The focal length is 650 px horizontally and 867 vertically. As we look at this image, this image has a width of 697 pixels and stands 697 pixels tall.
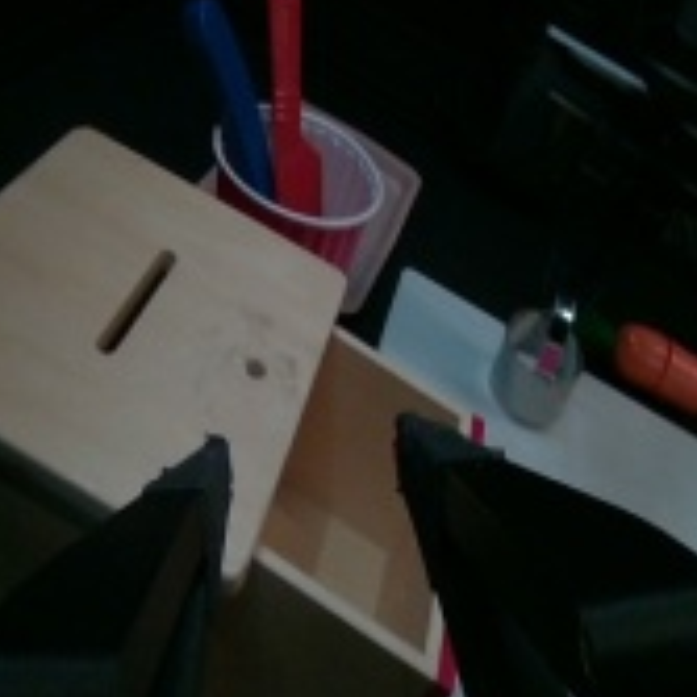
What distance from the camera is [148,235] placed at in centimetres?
28.3

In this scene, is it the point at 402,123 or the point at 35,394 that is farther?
the point at 402,123

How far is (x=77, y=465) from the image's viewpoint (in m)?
0.206

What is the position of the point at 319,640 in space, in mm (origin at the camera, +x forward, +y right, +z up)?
(234, -11, -79)

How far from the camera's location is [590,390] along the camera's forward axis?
0.550m

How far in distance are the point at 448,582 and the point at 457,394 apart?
1.214ft

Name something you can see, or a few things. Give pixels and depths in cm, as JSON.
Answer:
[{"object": "wooden box", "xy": [102, 315], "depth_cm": 24.5}]

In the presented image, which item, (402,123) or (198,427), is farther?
(402,123)

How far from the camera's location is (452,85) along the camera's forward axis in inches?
33.50

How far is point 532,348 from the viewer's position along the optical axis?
482mm

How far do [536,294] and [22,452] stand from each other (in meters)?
0.497

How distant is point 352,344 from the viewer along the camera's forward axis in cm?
31.2

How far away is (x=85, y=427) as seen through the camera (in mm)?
215

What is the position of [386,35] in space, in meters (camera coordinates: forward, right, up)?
(0.879, 0.050, 0.315)

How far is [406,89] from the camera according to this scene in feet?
2.605

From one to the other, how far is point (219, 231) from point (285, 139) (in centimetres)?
9.9

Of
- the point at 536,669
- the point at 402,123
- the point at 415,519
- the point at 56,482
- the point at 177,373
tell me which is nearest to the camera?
the point at 536,669

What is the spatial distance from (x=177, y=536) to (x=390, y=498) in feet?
0.858
